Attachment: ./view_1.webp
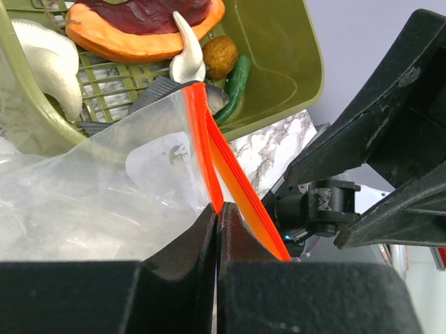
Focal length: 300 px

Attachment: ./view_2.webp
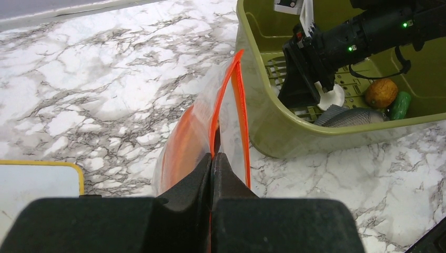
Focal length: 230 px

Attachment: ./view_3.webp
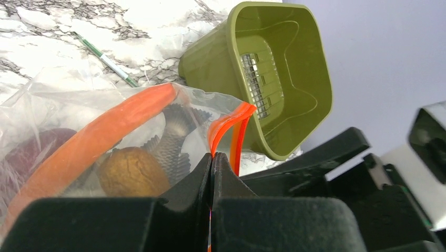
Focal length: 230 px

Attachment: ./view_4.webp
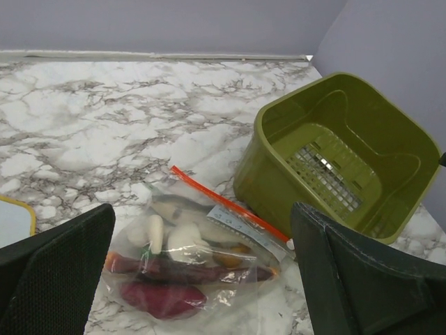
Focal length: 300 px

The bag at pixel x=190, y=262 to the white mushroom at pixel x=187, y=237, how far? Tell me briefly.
About 36 millimetres, straight-line.
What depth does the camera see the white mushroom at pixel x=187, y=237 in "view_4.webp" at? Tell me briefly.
Approximately 424 millimetres.
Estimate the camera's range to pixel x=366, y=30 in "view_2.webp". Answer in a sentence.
Pixel x=366, y=30 in "view_2.webp" sits about 280 millimetres away.
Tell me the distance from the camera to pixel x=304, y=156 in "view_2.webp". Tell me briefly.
Estimated at 429 millimetres.
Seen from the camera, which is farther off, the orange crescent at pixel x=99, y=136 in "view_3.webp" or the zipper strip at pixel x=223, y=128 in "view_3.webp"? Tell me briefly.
The orange crescent, I'd say.
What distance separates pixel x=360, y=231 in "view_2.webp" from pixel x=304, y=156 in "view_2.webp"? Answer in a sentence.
My estimate is 153 millimetres.
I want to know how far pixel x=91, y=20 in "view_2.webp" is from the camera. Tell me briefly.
Maybe 497 millimetres.
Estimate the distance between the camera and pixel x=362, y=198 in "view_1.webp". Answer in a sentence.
It's 449 millimetres away.
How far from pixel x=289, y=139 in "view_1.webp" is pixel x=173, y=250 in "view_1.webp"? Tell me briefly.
Straight line: 574 millimetres.
